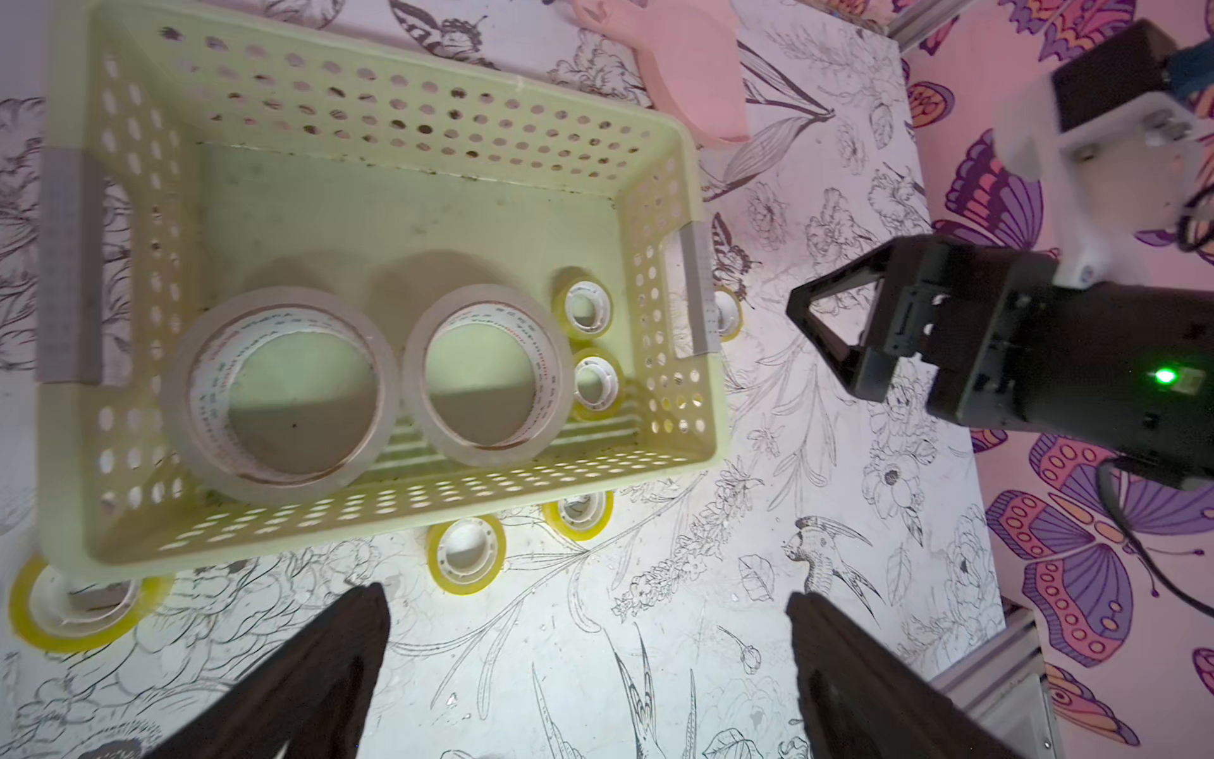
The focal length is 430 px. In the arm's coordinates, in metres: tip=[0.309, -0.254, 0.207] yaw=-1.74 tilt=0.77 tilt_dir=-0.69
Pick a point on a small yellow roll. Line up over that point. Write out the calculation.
Small yellow roll: at (465, 544)
Going straight down, the gripper lands at: (454, 511)
Offset right in the picture ~ 0.007 m
Offset up in the picture ~ -0.019 m
Picture right, in the arm's axes = (cos(yaw), sin(yaw)) = (cos(-1.74), sin(-1.74)) = (-0.168, -0.986)
Picture up, in the arm's axes = (-sin(yaw), cos(yaw)) = (0.986, -0.168)
Move = offset right * picture right + offset up * picture up = 0.007 * (-0.168, -0.986) + (-0.019) * (0.986, -0.168) = (-0.020, -0.004) m
Goal = tip + move = (0.309, -0.254) + (-0.020, -0.004) = (0.289, -0.258) m
Length of the move = sqrt((-0.020)**2 + (-0.004)**2) = 0.02040 m
Already lined up (within 0.02 m)? 0.02040 >= 0.02, so no
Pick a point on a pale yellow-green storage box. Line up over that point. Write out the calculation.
Pale yellow-green storage box: at (305, 156)
Going straight down, the gripper lands at: (454, 511)
Offset right in the picture ~ -0.098 m
Offset up in the picture ~ 0.200 m
Picture right, in the arm's axes = (cos(yaw), sin(yaw)) = (cos(-1.74), sin(-1.74)) = (-0.168, -0.986)
Picture up, in the arm's axes = (-sin(yaw), cos(yaw)) = (0.986, -0.168)
Move = offset right * picture right + offset up * picture up = -0.098 * (-0.168, -0.986) + 0.200 * (0.986, -0.168) = (0.214, 0.063) m
Goal = tip + move = (0.309, -0.254) + (0.214, 0.063) = (0.523, -0.191) m
Length of the move = sqrt(0.214**2 + 0.063**2) = 0.223 m
Already lined up (within 0.02 m)? 0.223 >= 0.02, so no
